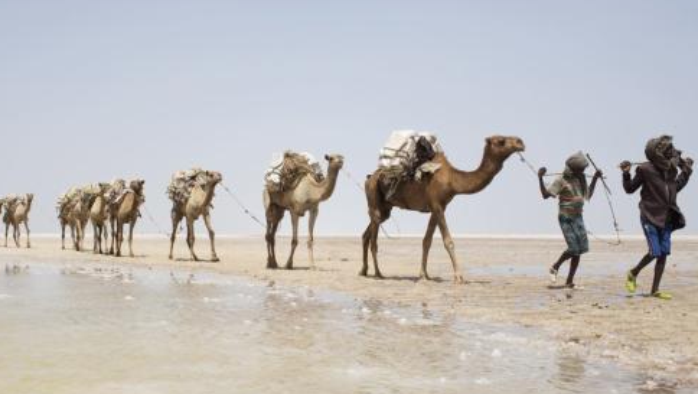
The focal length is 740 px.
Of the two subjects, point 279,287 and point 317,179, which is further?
point 317,179

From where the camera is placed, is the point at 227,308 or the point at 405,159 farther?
the point at 405,159

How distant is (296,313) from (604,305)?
450 cm

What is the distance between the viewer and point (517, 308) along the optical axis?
10535mm

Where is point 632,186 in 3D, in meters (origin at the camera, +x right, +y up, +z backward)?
(4.49, 0.16, -11.96)

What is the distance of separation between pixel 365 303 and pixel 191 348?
4626mm

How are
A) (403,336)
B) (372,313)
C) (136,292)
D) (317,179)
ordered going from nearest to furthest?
(403,336), (372,313), (136,292), (317,179)

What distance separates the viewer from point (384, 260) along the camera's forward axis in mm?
24406

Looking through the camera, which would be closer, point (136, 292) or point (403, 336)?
point (403, 336)

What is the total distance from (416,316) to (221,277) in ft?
24.1

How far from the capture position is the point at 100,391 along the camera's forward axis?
16.3 ft

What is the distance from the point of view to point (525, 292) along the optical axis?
13.0 metres

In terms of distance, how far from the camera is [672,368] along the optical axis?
6346mm

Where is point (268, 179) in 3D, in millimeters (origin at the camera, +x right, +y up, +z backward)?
(-1997, 430, -18328)

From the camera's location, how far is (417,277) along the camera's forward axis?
53.0 ft

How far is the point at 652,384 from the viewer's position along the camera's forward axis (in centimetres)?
569

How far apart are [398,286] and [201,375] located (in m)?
8.60

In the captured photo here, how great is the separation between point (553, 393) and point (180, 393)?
104 inches

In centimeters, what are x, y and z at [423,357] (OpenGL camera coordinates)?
(66, -143, -662)

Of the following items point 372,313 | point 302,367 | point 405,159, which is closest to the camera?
point 302,367

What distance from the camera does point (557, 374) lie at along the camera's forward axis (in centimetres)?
603

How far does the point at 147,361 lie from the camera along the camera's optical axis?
20.0 ft

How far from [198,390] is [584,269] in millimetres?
16380
